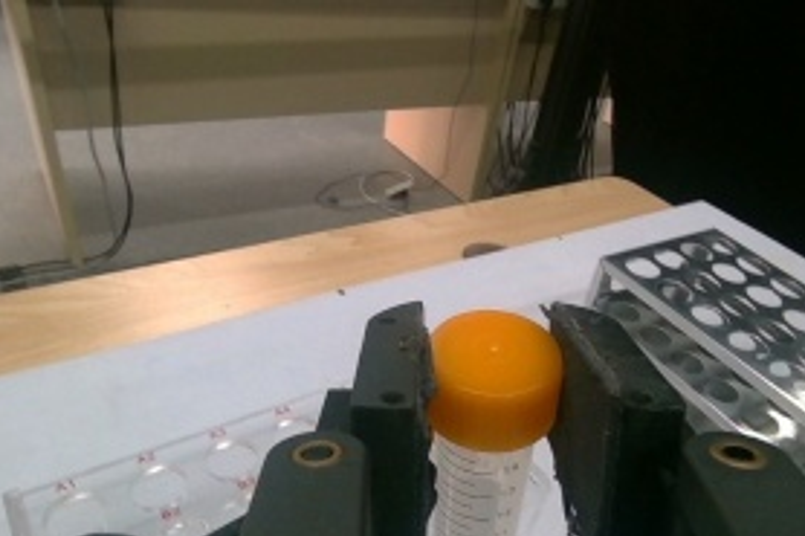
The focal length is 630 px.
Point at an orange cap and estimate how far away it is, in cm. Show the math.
Position in the image: (496, 357)
Endpoints: (439, 378), (561, 383)
Span in the image = √((561 - 439)² + (383 - 378)²) = 122 px
Actual span ≈ 1.8 cm
Depth = focal length · actual span / span in the image = 630 · 1.8 / 122 = 9.3 cm
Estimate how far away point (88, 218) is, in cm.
160.3
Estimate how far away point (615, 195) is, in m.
0.633
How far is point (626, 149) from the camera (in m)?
1.445
